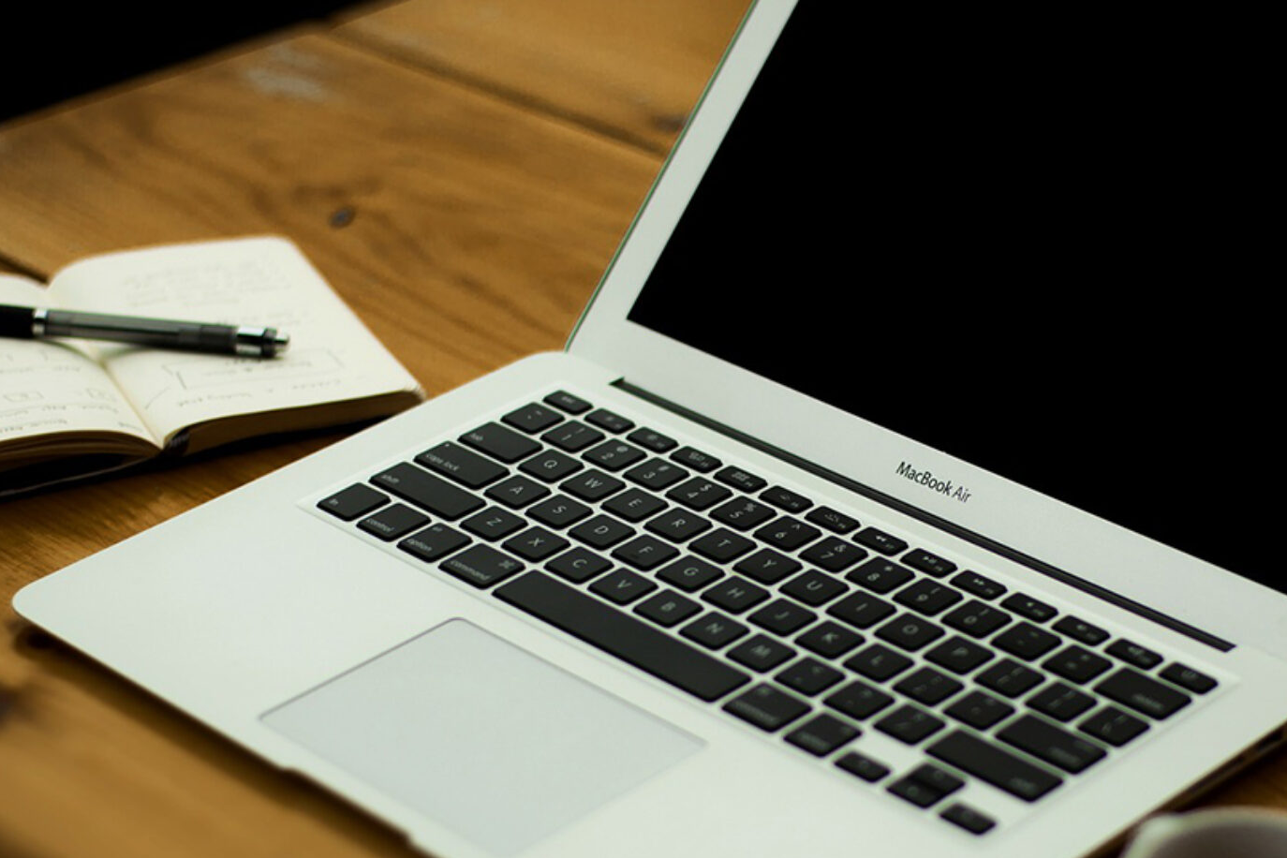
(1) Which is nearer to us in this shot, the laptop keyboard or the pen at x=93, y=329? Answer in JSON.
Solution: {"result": "laptop keyboard"}
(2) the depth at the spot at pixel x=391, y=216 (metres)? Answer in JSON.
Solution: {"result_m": 1.049}
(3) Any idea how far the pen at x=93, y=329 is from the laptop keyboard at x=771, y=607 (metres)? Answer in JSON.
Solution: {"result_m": 0.275}
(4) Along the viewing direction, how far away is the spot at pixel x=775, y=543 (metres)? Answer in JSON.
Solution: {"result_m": 0.804}
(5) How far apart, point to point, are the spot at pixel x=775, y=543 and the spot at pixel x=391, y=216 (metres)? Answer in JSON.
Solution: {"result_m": 0.315}
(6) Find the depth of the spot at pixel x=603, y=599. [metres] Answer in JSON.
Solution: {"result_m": 0.783}
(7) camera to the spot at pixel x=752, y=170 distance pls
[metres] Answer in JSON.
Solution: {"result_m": 0.876}
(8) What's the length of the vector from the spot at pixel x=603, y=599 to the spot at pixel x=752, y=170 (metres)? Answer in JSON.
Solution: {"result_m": 0.170}
